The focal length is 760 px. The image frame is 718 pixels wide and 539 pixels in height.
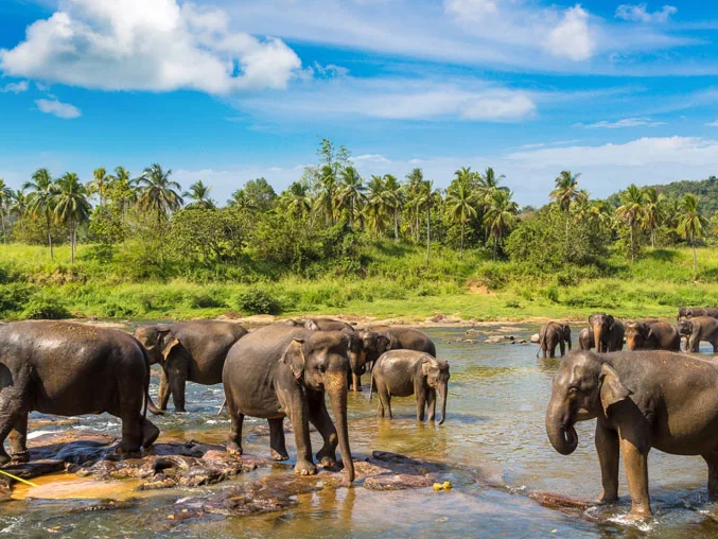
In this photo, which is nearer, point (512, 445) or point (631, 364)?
point (631, 364)

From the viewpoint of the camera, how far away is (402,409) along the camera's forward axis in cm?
1823

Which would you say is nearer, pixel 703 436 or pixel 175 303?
pixel 703 436

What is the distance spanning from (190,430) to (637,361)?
905cm

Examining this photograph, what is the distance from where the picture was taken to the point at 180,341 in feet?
53.3

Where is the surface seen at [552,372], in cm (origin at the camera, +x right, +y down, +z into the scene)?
(627, 336, 2471)

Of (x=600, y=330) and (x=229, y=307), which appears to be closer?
(x=600, y=330)

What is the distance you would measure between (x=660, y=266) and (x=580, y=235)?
35.6 feet

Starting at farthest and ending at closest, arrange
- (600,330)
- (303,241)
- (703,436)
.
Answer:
(303,241) > (600,330) > (703,436)

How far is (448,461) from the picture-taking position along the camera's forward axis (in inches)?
501

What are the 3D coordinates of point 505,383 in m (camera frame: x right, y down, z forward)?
(4.30, 3.35, 22.30)

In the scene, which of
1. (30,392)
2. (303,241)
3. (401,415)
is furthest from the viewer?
(303,241)

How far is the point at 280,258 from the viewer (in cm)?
6804

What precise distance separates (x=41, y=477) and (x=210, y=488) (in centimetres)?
255

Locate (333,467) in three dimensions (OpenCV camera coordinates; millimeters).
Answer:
(-377, 2923, 11134)

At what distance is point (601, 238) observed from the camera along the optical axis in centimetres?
7475

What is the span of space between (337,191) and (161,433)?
66350 mm

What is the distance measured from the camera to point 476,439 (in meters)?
14.5

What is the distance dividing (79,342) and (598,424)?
23.9 feet

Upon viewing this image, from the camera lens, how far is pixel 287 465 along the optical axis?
11559mm

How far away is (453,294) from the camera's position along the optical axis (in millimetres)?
59570

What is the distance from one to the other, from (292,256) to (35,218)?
2600 centimetres

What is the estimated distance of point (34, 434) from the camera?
13760 mm
